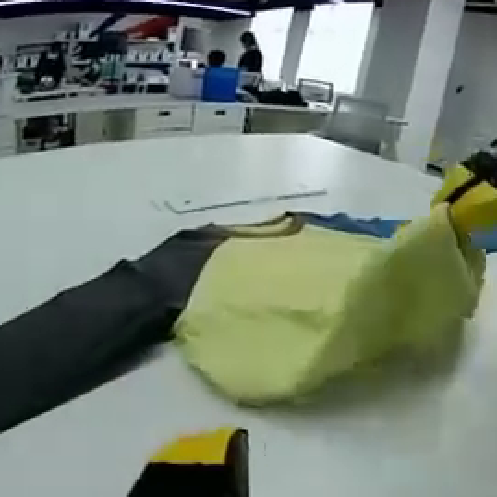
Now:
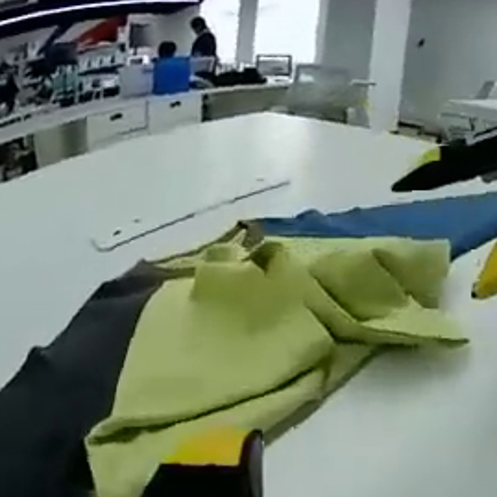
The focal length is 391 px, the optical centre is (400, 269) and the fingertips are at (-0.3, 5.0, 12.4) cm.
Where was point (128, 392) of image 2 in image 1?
[195, 312]
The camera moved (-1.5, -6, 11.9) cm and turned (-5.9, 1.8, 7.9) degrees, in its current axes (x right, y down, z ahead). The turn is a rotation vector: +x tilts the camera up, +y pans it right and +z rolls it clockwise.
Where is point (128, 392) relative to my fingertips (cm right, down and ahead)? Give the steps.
Match in image 1: (195, 312)
Lens distortion: too large to triangulate
Estimated depth ≈ 18.6 cm
Right of the camera ≈ -16.6 cm
Down from the camera ≈ 7.5 cm
From the fingertips = (right, down, depth) - fingertips = (-16.6, 7.5, 18.6) - (-0.3, 5.0, 12.4) = (-16.3, 2.5, 6.2) cm
If I closed now, would that point be between the fingertips? no
